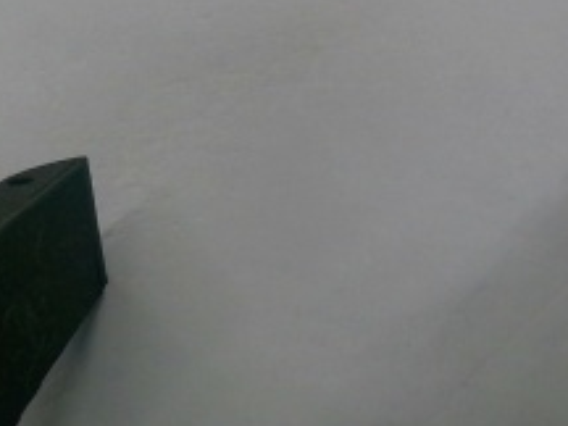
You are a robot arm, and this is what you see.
Measured in 3D, the distance from the surface at (237, 166) to the surface at (401, 240) is 3.3 centimetres.
Measured point to point, the surface at (293, 43) and the surface at (335, 264) are 4.9 centimetres apart.
The camera sees the surface at (524, 201) at a depth of 10.4 centimetres.
The range from the camera to the surface at (74, 95) is 11.7 centimetres.
The photo places the surface at (237, 166) at a depth of 10.9 centimetres.
Seen from the camera, the surface at (335, 264) lies at a depth of 10.1 centimetres.
Relative to the camera, the surface at (293, 43) sits at a depth of 12.0 centimetres.
